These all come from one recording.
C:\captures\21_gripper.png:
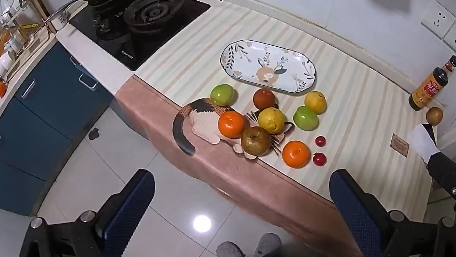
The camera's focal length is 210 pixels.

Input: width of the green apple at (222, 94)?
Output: It's about 63 millimetres across.
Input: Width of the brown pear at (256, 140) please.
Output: I'd put it at 66 millimetres.
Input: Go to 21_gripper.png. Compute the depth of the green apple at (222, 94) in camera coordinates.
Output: Estimated at 521 millimetres.
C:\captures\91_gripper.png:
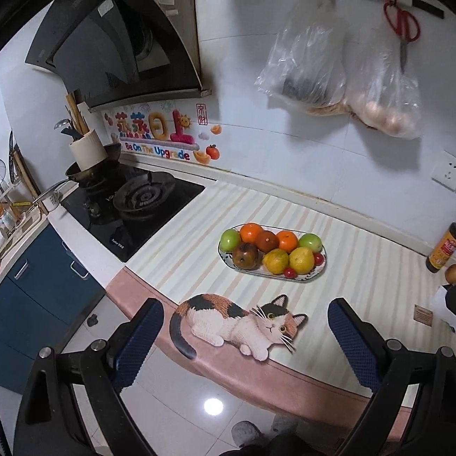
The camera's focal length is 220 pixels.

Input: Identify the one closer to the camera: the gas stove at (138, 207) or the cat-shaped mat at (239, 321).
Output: I'd say the cat-shaped mat.
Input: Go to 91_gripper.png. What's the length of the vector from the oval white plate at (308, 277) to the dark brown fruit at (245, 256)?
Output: Approximately 158 millimetres.
